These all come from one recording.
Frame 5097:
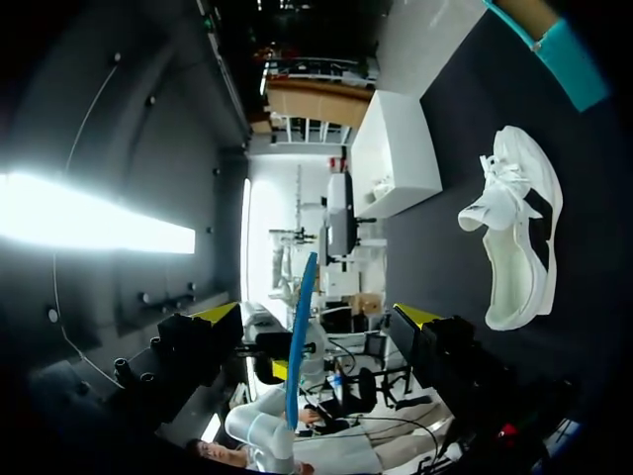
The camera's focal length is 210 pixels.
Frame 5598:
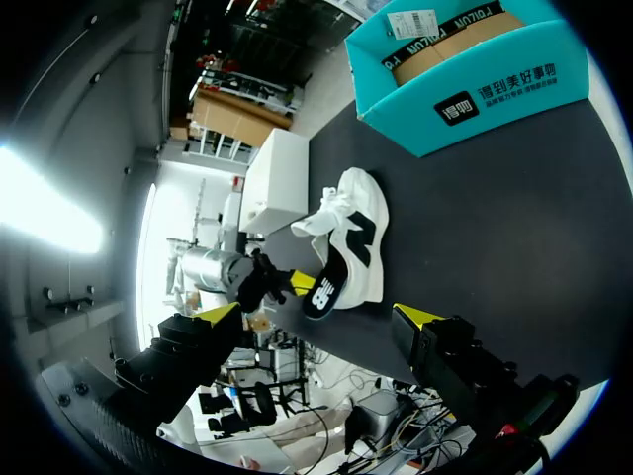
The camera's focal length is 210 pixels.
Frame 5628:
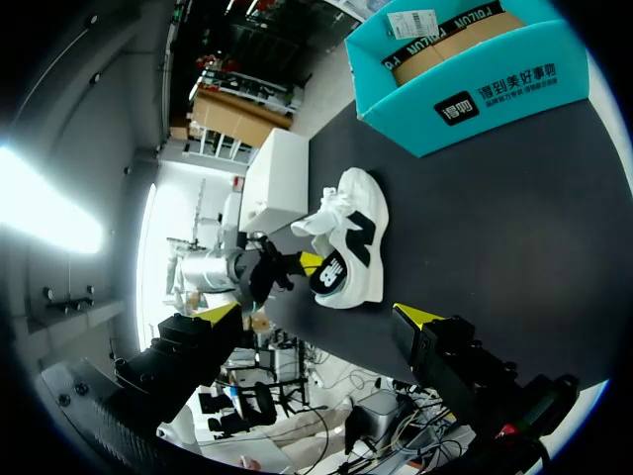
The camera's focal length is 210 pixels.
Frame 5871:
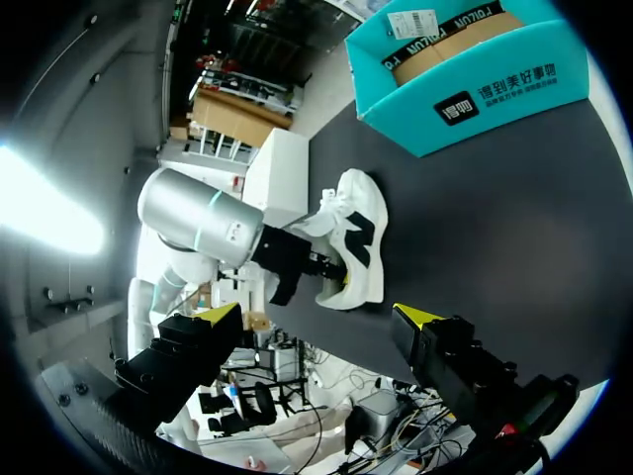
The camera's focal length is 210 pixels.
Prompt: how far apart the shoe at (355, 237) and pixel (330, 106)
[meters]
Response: 2.37 m

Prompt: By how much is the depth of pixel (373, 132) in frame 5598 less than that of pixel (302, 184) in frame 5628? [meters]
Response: 0.22 m

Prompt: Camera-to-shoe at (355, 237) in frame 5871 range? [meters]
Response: 0.37 m

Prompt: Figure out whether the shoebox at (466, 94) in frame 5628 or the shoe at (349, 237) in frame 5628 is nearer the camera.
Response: The shoebox

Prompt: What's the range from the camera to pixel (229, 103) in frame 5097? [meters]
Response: 3.55 m

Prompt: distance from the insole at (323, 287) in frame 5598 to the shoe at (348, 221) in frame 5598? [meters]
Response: 0.13 m

